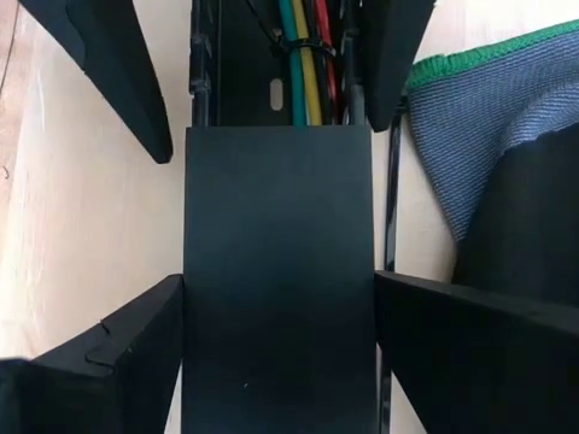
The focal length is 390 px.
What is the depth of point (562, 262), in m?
0.13
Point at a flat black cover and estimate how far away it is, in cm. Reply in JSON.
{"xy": [278, 265], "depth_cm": 10.1}
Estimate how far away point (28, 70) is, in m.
0.16
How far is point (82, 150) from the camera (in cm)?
15.6
